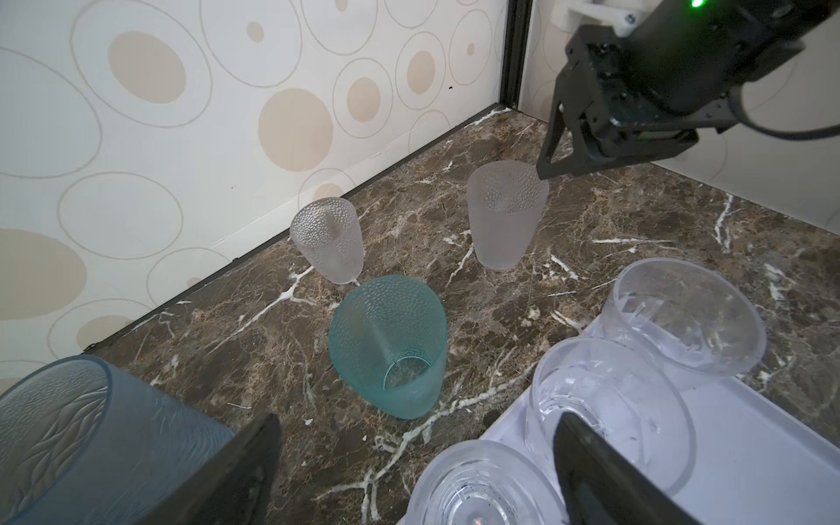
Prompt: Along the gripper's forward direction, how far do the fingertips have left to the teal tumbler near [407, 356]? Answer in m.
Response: Around 0.165m to go.

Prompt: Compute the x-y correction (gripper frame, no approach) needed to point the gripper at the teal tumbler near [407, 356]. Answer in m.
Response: You'd move 0.007m left and 0.125m down.

